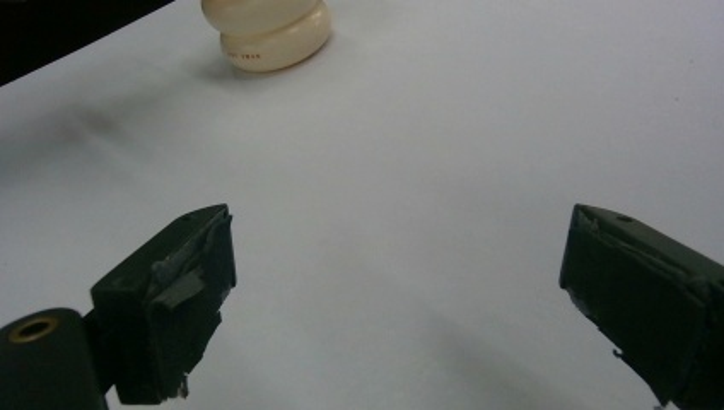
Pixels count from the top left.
Q: How far is the point at (251, 166) from where the picture was taken in cm? Round it.
A: 24 cm
Q: What's the camera's distance to the point at (195, 159) in cm? Round it.
A: 26 cm
Q: Give the 3D distance separating the point at (251, 166) and the point at (205, 45). I need it in cm. Round it.
A: 23 cm
Q: Give me the depth of the point at (205, 45). I need it in cm. Round it.
A: 39 cm
Q: Estimate, in the real 3D scene, the distance from the point at (186, 301) to the point at (636, 60). I need it in cm. Round it.
A: 28 cm
